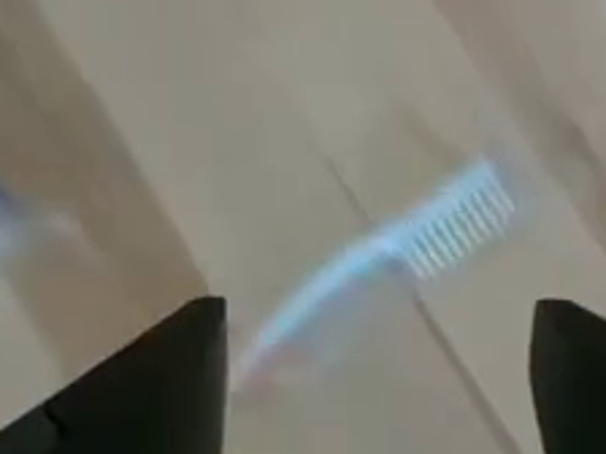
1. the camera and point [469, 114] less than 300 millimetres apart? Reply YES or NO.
YES
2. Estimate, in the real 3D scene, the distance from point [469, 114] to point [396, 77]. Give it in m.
about 0.021 metres
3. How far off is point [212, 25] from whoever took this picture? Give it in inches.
about 8.9 inches
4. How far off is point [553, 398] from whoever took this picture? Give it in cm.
about 9.8 centimetres
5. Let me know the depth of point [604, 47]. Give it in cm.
about 21.2 centimetres
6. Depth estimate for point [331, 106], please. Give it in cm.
about 22.2 centimetres
